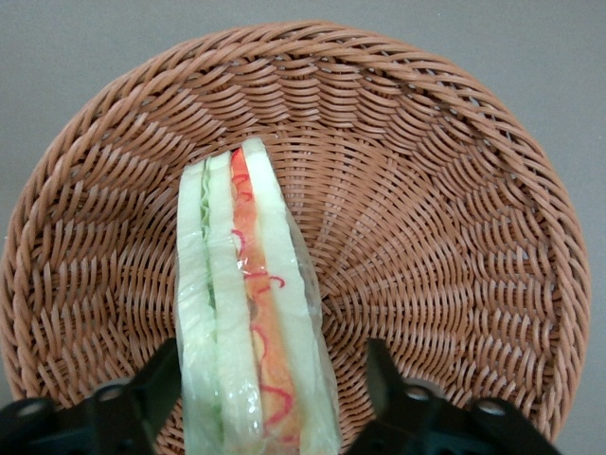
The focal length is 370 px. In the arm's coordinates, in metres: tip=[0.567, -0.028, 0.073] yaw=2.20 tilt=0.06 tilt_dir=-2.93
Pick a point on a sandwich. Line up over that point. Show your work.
Sandwich: pixel (248, 313)
Going straight down, the gripper lands at: (278, 350)
Error right in the picture ≈ -0.009 m
Error up in the picture ≈ 0.026 m
Picture right, in the arm's axes = (cos(yaw), sin(yaw)) = (cos(2.20), sin(2.20)) = (-0.589, 0.808)
Picture up, in the arm's axes = (-sin(yaw), cos(yaw)) = (-0.808, -0.589)
Move = error right × picture right + error up × picture up = -0.009 × (-0.589, 0.808) + 0.026 × (-0.808, -0.589) = (-0.016, -0.023) m
Goal = tip + move = (0.567, -0.028) + (-0.016, -0.023) = (0.551, -0.051) m
Length of the move = √((-0.016)² + (-0.023)²) = 0.028 m
Already lined up (within 0.02 m)? 0.028 ≥ 0.02, so no
